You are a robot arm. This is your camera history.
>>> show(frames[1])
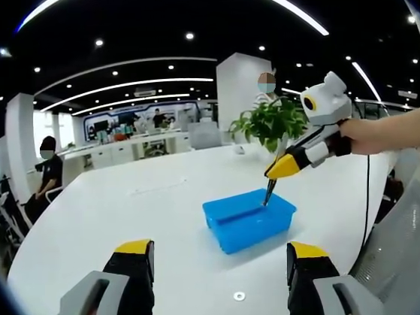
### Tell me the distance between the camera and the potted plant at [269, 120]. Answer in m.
approx. 0.67 m

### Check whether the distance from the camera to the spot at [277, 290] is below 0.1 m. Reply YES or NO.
NO

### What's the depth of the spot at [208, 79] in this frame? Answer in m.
approx. 4.72 m

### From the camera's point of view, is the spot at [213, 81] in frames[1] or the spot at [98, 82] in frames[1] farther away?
the spot at [213, 81] in frames[1]

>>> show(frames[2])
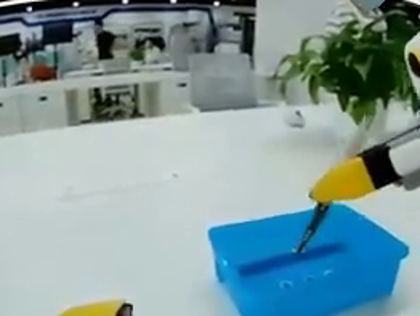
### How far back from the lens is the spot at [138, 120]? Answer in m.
approx. 1.11 m

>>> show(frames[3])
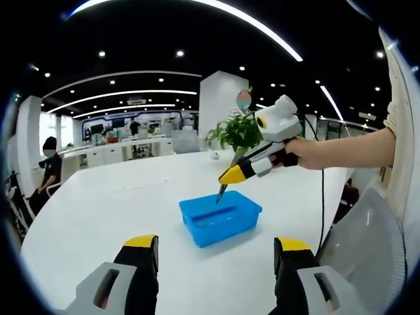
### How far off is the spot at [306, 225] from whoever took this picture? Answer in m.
approx. 0.30 m

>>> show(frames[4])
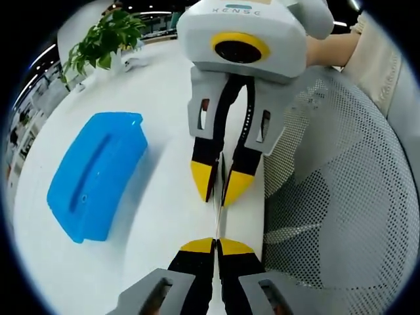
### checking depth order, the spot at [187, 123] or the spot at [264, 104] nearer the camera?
the spot at [264, 104]

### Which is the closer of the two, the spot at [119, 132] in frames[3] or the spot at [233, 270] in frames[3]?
the spot at [233, 270] in frames[3]

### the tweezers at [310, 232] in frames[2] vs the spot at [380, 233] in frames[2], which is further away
the spot at [380, 233] in frames[2]

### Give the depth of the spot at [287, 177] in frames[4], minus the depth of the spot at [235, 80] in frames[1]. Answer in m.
-2.77 m

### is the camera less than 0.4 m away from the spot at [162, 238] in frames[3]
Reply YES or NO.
YES

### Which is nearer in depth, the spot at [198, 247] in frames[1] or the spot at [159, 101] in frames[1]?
the spot at [198, 247] in frames[1]

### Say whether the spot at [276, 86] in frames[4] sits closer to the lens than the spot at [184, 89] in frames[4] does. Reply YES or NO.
YES

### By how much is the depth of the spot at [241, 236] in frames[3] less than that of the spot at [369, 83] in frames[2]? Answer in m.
0.36 m

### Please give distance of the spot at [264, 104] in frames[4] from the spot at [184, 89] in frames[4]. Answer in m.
approx. 0.25 m

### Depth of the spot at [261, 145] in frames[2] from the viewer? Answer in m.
approx. 0.81 m

